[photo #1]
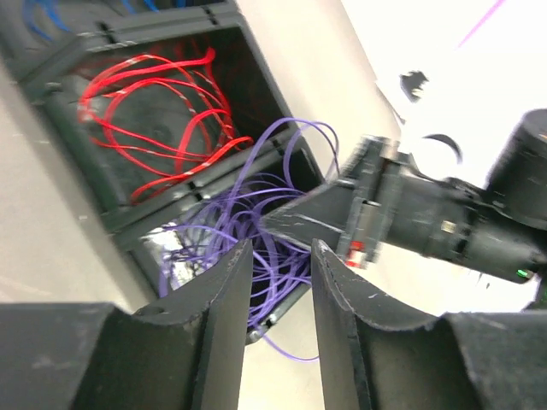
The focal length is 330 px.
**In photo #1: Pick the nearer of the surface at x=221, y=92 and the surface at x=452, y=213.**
surface at x=452, y=213

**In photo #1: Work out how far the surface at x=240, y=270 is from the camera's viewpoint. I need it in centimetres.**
10.8

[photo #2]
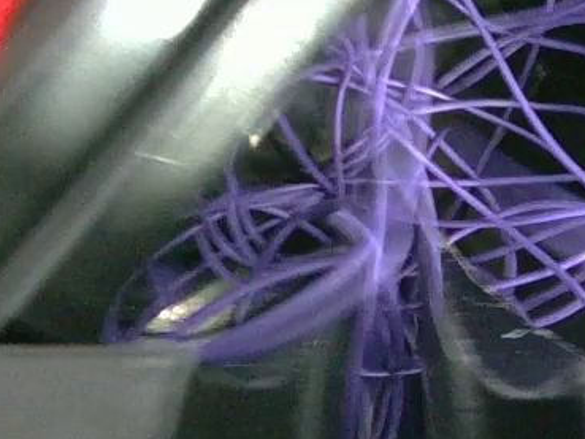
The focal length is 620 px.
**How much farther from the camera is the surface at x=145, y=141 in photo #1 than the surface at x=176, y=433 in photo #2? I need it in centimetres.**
25.7

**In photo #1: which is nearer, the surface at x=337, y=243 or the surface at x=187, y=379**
surface at x=187, y=379

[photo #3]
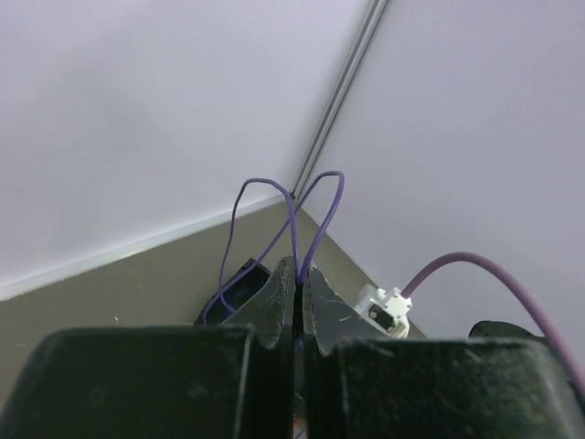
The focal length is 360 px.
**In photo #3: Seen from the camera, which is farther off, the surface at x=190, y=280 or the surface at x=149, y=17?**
surface at x=190, y=280

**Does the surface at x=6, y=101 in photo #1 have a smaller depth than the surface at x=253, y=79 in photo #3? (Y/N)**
Y

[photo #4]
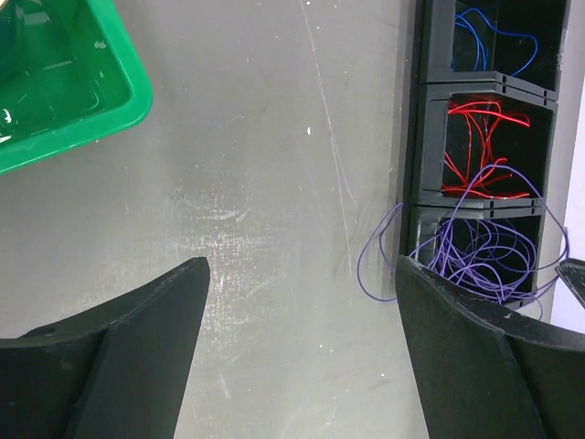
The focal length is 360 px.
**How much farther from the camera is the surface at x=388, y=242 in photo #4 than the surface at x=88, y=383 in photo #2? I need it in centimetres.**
35.9

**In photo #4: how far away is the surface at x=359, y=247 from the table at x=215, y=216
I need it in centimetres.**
16.1

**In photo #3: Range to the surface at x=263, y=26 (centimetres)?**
60.5

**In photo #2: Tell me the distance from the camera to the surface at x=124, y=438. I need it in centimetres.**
3.9

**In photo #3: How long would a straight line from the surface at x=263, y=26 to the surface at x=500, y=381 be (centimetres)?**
67.3

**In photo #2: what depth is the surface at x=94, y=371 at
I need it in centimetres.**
3.7

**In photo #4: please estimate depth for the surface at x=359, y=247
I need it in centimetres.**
37.3

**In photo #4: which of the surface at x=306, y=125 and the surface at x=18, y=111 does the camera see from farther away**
surface at x=306, y=125

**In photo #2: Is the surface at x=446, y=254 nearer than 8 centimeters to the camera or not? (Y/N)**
N

